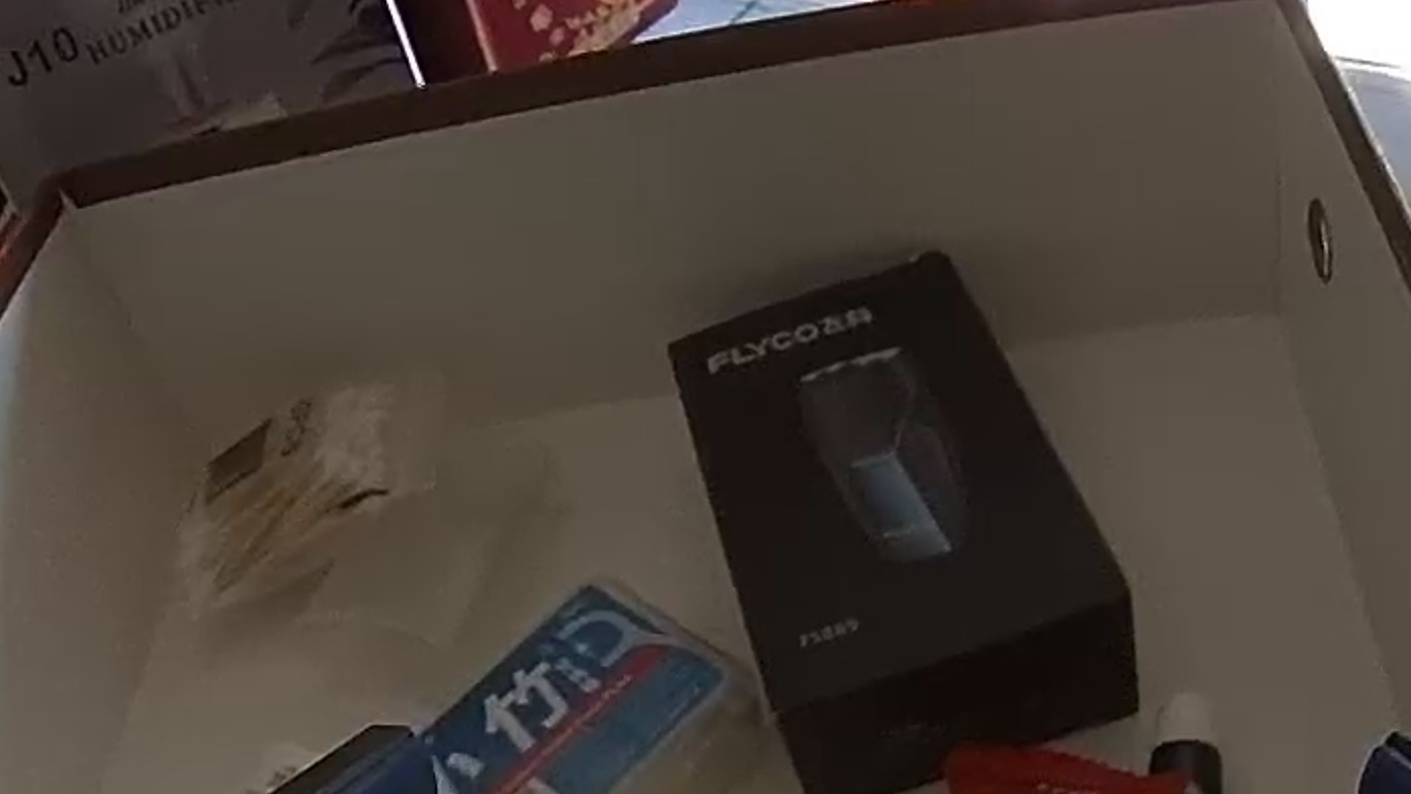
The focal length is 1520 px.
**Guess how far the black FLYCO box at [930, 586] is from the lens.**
320 mm

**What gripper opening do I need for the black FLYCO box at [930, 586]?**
77 mm

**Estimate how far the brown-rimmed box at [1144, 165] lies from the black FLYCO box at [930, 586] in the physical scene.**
133 mm

